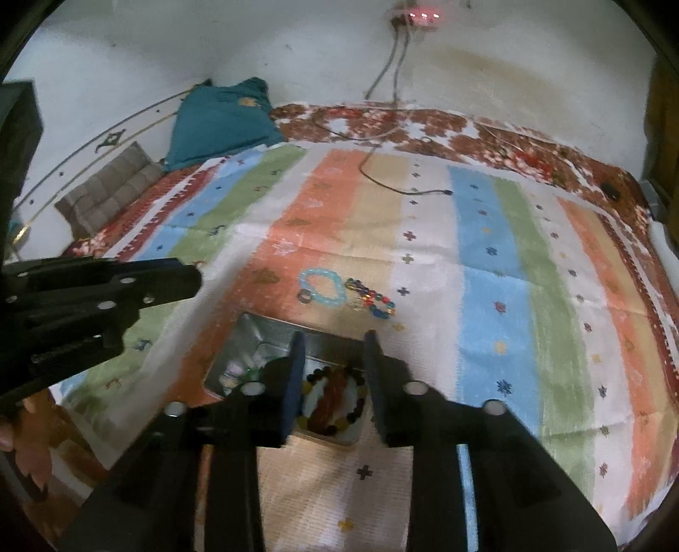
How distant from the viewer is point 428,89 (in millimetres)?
735

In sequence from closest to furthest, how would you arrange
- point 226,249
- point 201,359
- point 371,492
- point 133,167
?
point 371,492 → point 201,359 → point 226,249 → point 133,167

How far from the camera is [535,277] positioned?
33.2cm

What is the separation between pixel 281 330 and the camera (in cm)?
25.1

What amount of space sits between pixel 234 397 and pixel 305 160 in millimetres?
641

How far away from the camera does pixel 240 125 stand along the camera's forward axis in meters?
0.713

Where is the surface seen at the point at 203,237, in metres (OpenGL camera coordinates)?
(-0.249, 0.073, -0.429)

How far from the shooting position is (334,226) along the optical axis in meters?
0.434

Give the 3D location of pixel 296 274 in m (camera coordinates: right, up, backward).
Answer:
(-0.060, 0.005, -0.364)

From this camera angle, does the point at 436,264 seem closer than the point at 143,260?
Yes

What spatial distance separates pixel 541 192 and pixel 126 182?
1219mm

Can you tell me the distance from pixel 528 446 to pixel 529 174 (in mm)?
835

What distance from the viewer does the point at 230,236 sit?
421 millimetres

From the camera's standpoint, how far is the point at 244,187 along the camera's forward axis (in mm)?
550

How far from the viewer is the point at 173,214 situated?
50.0 cm

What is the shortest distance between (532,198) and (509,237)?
9.48 inches

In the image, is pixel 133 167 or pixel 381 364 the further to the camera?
pixel 133 167

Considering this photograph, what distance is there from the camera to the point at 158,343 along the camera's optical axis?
28.3 cm

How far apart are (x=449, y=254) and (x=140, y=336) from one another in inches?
18.77

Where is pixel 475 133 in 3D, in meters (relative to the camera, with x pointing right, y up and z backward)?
(0.456, 0.481, -0.691)

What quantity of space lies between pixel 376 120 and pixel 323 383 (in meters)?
0.850

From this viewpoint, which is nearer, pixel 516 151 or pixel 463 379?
pixel 463 379

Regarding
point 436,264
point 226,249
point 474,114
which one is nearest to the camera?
point 436,264
